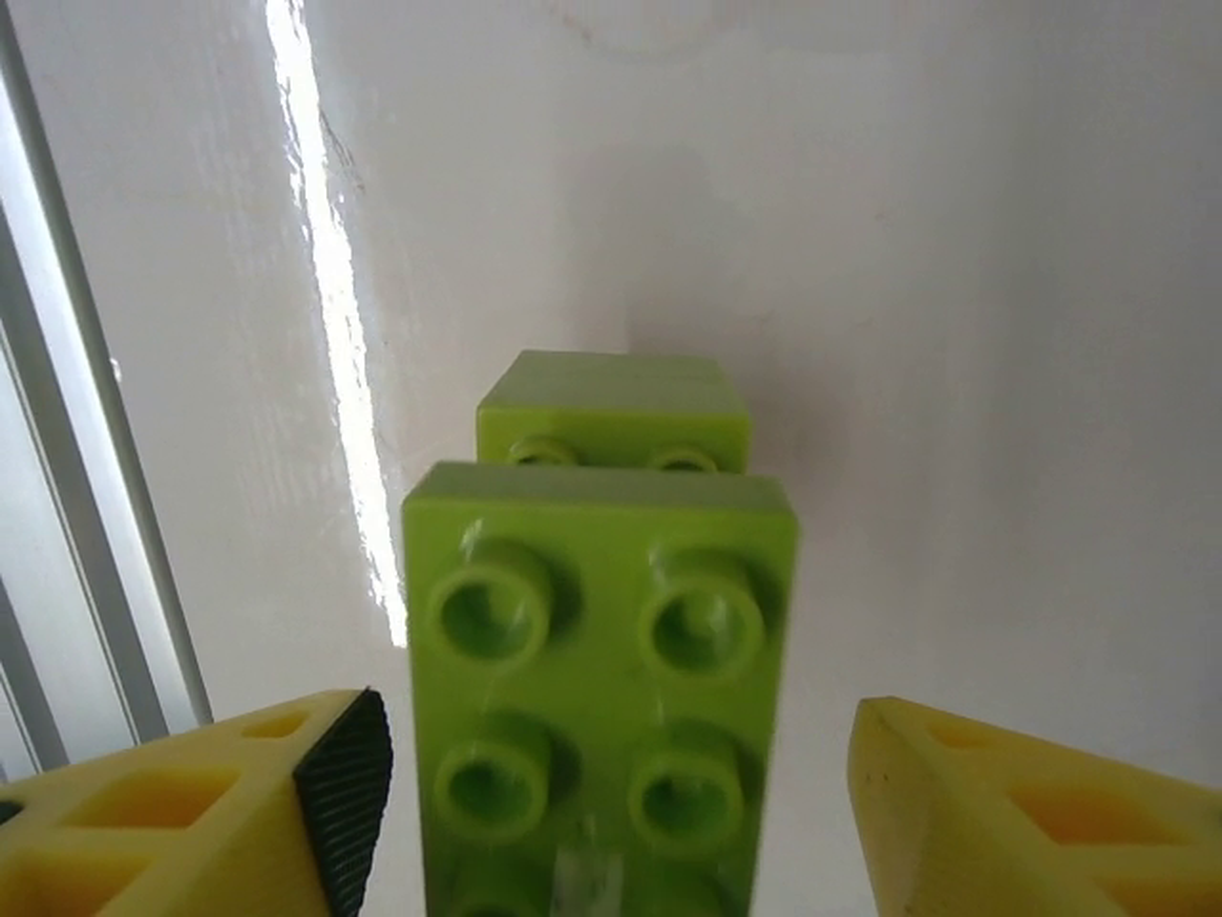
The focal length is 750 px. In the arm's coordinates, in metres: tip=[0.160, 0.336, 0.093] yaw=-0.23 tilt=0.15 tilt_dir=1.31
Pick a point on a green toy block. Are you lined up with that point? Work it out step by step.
Green toy block: pixel (602, 652)
Where the gripper would land: (618, 727)
Offset right in the picture ≈ -0.001 m
Offset up in the picture ≈ 0.026 m
Picture right, in the arm's axes = (cos(yaw), sin(yaw)) = (cos(-0.23), sin(-0.23)) = (0.974, -0.228)
Picture up, in the arm's axes = (-sin(yaw), cos(yaw)) = (0.228, 0.974)
Move = offset right × picture right + offset up × picture up = -0.001 × (0.974, -0.228) + 0.026 × (0.228, 0.974) = (0.005, 0.026) m
Goal = tip + move = (0.160, 0.336) + (0.005, 0.026) = (0.165, 0.362) m
Length of the move = √(0.005² + 0.026²) = 0.026 m
Lined up (within 0.02 m)? 0.026 ≥ 0.02, so no
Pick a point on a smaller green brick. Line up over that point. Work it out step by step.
Smaller green brick: pixel (611, 405)
Where the gripper would land: (618, 727)
Offset right in the picture ≈ 0.000 m
Offset up in the picture ≈ 0.040 m
Picture right, in the arm's axes = (cos(yaw), sin(yaw)) = (cos(-0.23), sin(-0.23)) = (0.974, -0.228)
Picture up, in the arm's axes = (-sin(yaw), cos(yaw)) = (0.228, 0.974)
Move = offset right × picture right + offset up × picture up = 0.000 × (0.974, -0.228) + 0.040 × (0.228, 0.974) = (0.009, 0.039) m
Goal = tip + move = (0.160, 0.336) + (0.009, 0.039) = (0.169, 0.375) m
Length of the move = √(0.009² + 0.039²) = 0.040 m
Lined up before the move (within 0.02 m)? 0.040 ≥ 0.02, so no
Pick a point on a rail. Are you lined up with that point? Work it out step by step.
Rail: pixel (77, 554)
Where the gripper would land: (618, 727)
Offset right in the picture ≈ -0.129 m
Offset up in the picture ≈ -0.018 m (measured in the arm's xy plane; from this camera angle, the point appears above the landing spot)
Picture right, in the arm's axes = (cos(yaw), sin(yaw)) = (cos(-0.23), sin(-0.23)) = (0.974, -0.228)
Picture up, in the arm's axes = (-sin(yaw), cos(yaw)) = (0.228, 0.974)
Move = offset right × picture right + offset up × picture up = -0.129 × (0.974, -0.228) + (-0.018) × (0.228, 0.974) = (-0.130, 0.012) m
Goal = tip + move = (0.160, 0.336) + (-0.130, 0.012) = (0.030, 0.348) m
Length of the move = √((-0.130)² + 0.012²) = 0.131 m
Lined up (within 0.02 m)? 0.131 ≥ 0.02, so no
